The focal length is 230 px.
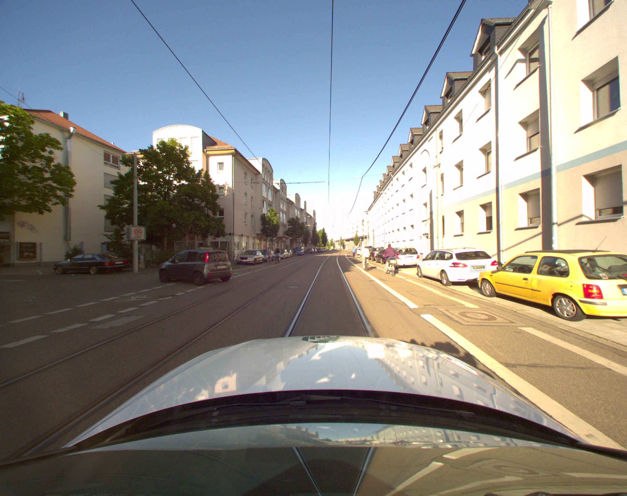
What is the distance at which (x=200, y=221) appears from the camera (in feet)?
65.3

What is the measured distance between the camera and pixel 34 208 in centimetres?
1982

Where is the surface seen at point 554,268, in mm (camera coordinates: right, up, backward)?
(5540, -504, -5498)

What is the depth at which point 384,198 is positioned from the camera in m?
37.3

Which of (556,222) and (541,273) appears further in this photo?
(556,222)

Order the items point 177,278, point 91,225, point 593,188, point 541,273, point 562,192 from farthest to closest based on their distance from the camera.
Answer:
point 91,225
point 177,278
point 562,192
point 593,188
point 541,273

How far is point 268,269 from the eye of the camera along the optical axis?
17018 mm

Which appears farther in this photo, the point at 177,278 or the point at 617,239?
the point at 177,278

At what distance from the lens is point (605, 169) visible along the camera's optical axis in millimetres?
7141

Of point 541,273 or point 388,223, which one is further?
point 388,223

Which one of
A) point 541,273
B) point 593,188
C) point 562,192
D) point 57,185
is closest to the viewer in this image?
point 541,273

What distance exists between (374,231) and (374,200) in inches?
256

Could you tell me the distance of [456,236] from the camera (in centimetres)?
1541

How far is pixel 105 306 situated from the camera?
6.44m

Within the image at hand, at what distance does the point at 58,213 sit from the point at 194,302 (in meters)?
30.2

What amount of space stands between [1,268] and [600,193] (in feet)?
123

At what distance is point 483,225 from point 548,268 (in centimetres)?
833

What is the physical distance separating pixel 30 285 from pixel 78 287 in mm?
3048

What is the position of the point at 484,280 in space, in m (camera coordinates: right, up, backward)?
(5.17, -1.03, -7.30)

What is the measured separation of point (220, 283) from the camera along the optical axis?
10498 millimetres

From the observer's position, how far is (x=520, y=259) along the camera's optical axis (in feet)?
19.8

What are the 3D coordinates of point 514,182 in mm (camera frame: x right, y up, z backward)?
(8733, 2821, -10396)

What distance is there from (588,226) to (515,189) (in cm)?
347
